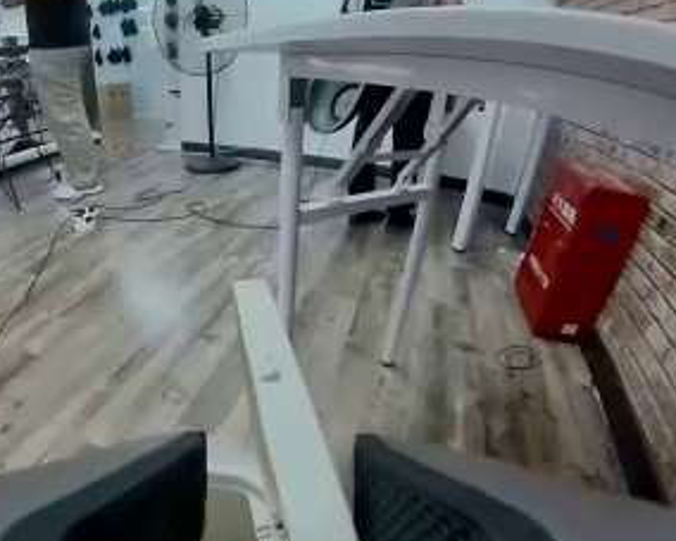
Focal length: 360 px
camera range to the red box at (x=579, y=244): 100.5 cm.
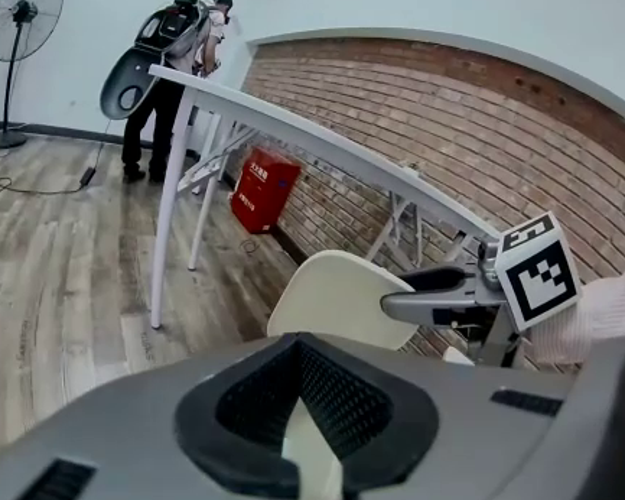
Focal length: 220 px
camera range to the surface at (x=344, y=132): 111.5 cm.
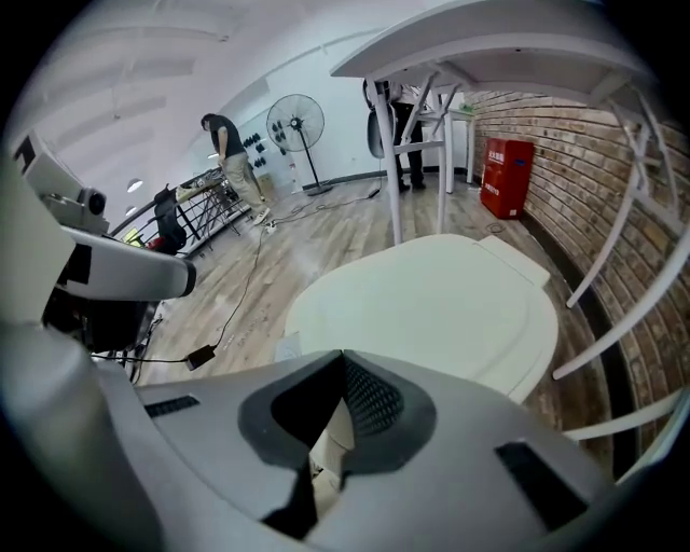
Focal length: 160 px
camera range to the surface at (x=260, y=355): 57.1 cm.
